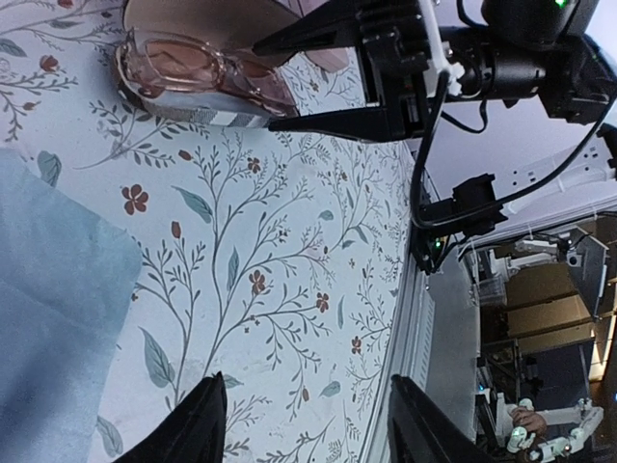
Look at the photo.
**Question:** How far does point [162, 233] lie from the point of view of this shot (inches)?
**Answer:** Approximately 6.6 inches.

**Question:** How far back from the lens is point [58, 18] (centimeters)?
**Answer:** 12.9 centimeters or so.

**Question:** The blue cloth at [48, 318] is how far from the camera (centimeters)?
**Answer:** The blue cloth at [48, 318] sits about 10.6 centimeters away.

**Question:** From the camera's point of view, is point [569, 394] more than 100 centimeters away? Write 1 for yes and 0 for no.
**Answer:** 1

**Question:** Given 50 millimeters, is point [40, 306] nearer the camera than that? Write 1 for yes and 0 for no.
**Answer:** 0

